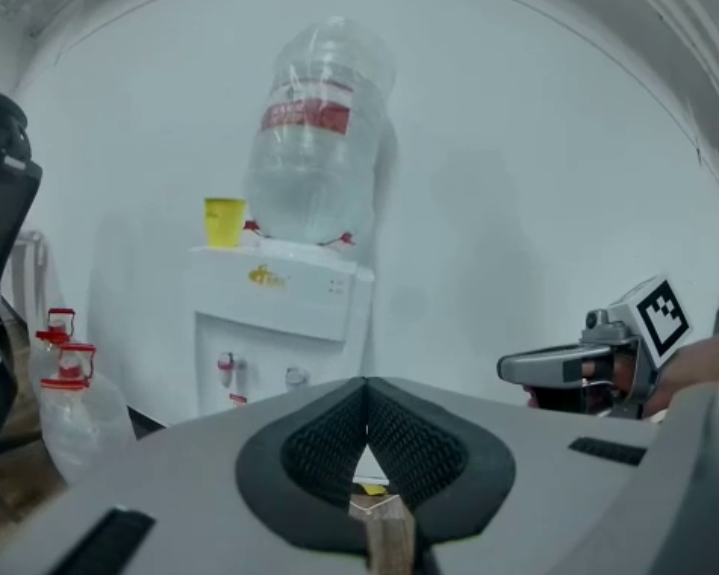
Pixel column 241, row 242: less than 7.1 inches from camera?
no

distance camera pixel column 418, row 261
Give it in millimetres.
596 millimetres

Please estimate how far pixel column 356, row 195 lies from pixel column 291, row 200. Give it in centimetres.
12.2 centimetres

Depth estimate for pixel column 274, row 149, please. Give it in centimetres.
32.7 centimetres

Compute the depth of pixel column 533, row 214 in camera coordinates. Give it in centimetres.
57.5 centimetres

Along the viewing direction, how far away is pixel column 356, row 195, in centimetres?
40.4 centimetres

